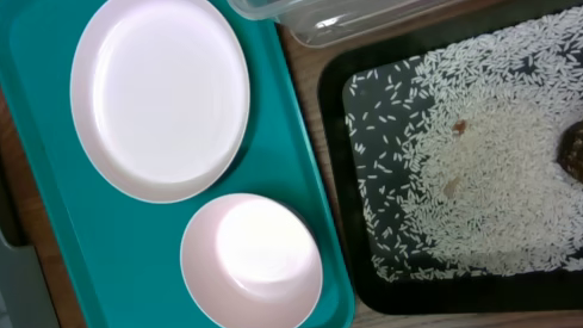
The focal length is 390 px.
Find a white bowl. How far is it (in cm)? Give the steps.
Position in the image: (252, 261)
Endpoints: (181, 266), (321, 266)
Apparent span = 321 - 181 = 140 px
Actual span ≈ 12.5 cm
Distance from the camera = focal length · actual span / apparent span = 390 · 12.5 / 140 = 34.8 cm
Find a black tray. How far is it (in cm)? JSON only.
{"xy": [556, 290], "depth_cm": 26.1}
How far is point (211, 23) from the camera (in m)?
0.315
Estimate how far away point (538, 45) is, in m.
0.243
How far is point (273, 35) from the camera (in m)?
0.296
